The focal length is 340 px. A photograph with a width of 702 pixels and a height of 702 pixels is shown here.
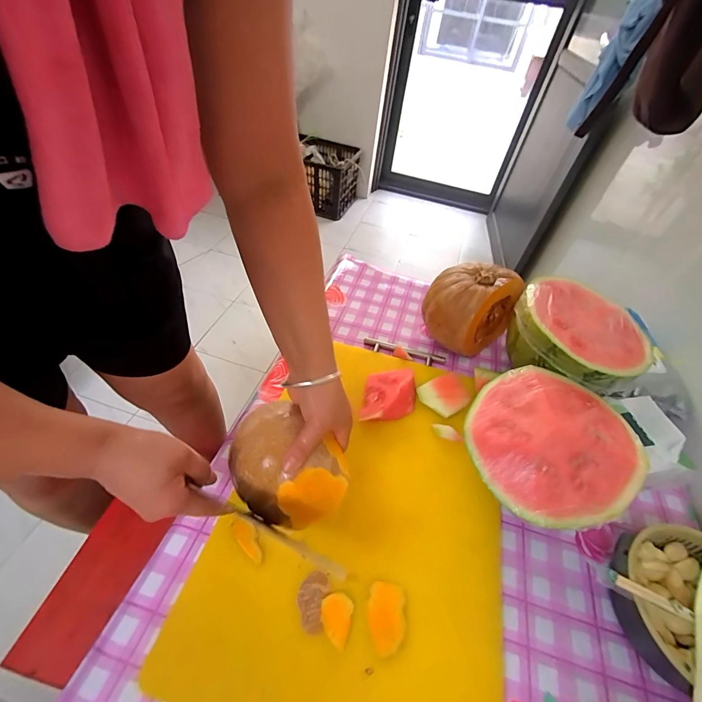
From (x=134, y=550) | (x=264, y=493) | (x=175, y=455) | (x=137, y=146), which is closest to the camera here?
(x=137, y=146)

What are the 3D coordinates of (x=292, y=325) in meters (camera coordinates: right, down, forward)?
(-0.063, -0.027, 0.372)

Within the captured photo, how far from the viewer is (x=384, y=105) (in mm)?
1975

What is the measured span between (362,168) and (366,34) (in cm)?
61.3

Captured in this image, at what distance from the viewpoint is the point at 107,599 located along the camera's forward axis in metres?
0.560

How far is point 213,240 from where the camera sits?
1757 millimetres

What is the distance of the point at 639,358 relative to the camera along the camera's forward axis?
503 mm

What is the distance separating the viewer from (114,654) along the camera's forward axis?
1.094 feet

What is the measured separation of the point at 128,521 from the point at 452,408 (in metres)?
0.621

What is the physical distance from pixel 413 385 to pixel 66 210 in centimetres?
46.0

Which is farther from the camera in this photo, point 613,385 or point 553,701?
point 613,385

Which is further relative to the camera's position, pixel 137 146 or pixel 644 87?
pixel 644 87

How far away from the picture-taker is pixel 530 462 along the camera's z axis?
15.71 inches

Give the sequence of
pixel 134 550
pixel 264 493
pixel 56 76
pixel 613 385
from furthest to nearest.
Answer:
pixel 134 550, pixel 613 385, pixel 264 493, pixel 56 76

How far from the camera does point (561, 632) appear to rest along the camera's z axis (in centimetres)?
37.6

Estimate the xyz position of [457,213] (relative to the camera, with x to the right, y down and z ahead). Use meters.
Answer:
(0.653, -0.845, 2.111)

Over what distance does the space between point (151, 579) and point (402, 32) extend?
96.53 inches

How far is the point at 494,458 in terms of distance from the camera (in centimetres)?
41.8

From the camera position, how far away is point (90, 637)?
0.523 metres

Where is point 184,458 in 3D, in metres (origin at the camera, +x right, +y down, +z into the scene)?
(-0.161, 0.104, 0.332)

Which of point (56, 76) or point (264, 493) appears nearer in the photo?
point (56, 76)

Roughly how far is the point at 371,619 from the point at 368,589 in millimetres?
26

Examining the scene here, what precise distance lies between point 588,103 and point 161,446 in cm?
152.8
